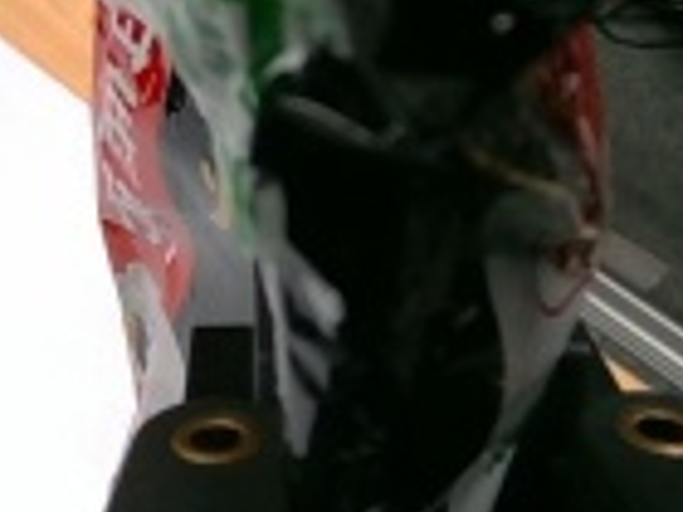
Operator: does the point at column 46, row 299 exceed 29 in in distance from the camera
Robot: No.
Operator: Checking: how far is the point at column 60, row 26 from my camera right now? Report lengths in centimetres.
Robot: 55 cm.
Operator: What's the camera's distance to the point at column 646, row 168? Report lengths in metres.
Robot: 1.53 m.
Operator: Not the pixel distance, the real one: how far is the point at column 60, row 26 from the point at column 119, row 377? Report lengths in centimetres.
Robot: 24 cm.
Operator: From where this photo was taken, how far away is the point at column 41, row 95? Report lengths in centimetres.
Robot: 49 cm.
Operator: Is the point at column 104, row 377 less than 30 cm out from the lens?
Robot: No.
